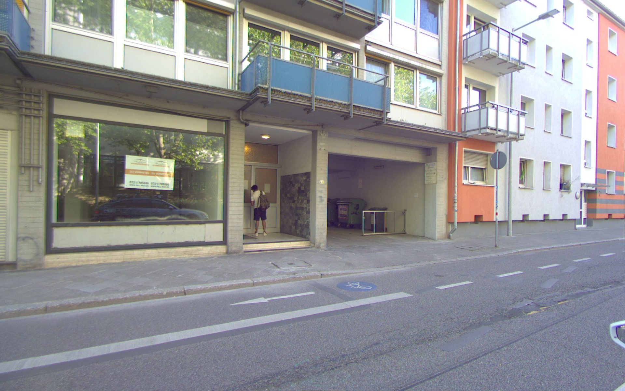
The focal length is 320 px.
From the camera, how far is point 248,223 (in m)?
11.0

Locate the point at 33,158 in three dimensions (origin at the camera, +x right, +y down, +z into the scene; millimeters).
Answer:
(-5471, -738, 6238)

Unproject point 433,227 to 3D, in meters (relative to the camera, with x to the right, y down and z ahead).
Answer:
(4.50, 1.08, 12.12)

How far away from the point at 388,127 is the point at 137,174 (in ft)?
23.3

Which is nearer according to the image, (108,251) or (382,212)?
(108,251)

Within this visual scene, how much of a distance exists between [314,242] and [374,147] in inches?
160

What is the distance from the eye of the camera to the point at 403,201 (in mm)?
13652

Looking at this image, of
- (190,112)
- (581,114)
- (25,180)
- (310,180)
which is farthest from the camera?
(581,114)

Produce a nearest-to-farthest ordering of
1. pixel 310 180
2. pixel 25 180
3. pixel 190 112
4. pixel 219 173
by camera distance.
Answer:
1. pixel 25 180
2. pixel 190 112
3. pixel 219 173
4. pixel 310 180

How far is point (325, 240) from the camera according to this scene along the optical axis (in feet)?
33.4

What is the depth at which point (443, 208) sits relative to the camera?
485 inches

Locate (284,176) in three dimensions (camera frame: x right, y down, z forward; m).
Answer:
(-1.02, -0.71, 10.93)

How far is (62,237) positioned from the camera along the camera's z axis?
657 centimetres

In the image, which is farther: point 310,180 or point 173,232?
point 310,180

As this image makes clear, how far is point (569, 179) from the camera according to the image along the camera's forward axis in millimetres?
17181

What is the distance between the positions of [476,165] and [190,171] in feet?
39.4

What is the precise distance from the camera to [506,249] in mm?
10289

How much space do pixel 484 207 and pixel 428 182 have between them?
3.04 metres

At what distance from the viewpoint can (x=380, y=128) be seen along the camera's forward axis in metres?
10.2

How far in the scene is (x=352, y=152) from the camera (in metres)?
10.8

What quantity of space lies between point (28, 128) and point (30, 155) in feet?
1.63

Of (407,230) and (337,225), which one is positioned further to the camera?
(337,225)

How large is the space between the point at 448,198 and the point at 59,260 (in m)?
11.9
